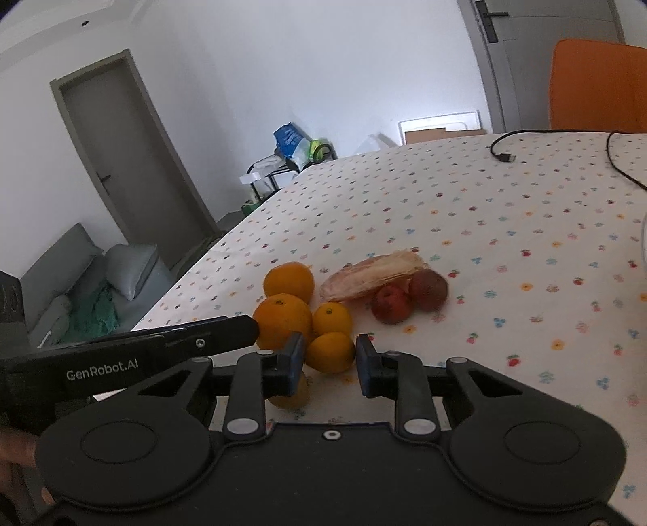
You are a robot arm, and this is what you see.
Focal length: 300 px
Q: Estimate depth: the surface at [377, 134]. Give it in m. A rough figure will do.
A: 1.6
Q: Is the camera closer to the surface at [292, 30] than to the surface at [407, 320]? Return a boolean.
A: False
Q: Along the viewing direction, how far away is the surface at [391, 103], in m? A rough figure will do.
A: 1.5
